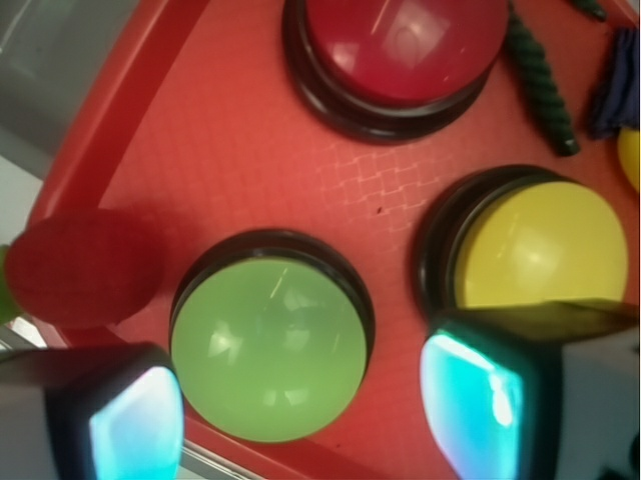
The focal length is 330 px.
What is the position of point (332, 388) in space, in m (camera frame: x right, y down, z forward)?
(0.010, 0.051, 0.115)

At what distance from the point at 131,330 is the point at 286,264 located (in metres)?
0.085

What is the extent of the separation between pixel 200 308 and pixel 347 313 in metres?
0.050

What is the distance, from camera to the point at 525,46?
0.131 meters

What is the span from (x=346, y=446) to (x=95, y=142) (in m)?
0.173

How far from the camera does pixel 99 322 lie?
111 mm

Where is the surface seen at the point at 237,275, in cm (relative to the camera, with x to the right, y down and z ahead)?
(-2.2, 1.0, 11.0)

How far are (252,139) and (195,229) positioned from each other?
0.045m

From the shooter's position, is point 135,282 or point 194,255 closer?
point 135,282

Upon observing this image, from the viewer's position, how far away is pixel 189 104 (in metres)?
0.135

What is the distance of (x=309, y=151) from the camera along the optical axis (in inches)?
5.45

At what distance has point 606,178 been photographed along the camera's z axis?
0.146 meters

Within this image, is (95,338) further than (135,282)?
Yes

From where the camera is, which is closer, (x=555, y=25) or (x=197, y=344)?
(x=197, y=344)

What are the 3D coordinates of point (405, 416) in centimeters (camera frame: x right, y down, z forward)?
(4.8, 8.2, 15.5)

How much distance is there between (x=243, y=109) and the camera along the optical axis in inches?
5.34

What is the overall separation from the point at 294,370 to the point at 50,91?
6.18 inches

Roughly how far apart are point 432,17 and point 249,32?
0.072 m

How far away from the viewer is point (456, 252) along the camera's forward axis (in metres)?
0.119

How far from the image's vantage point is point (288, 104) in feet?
0.447

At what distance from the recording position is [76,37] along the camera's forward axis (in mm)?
133
